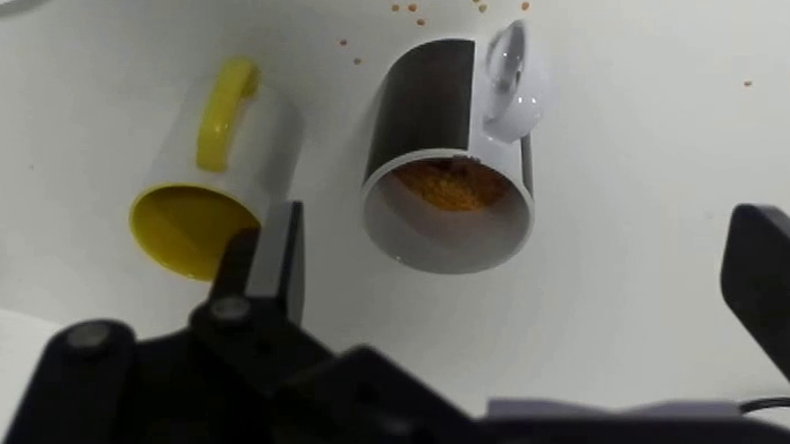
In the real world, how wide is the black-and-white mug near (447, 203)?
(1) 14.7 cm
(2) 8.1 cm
2
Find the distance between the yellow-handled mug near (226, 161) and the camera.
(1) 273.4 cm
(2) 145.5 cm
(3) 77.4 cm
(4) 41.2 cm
4
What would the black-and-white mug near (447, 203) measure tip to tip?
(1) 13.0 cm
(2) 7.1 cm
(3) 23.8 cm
1
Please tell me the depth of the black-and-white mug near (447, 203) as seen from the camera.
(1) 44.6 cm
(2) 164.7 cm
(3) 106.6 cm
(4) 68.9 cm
1
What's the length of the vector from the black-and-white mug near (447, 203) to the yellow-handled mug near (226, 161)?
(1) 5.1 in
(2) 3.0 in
1
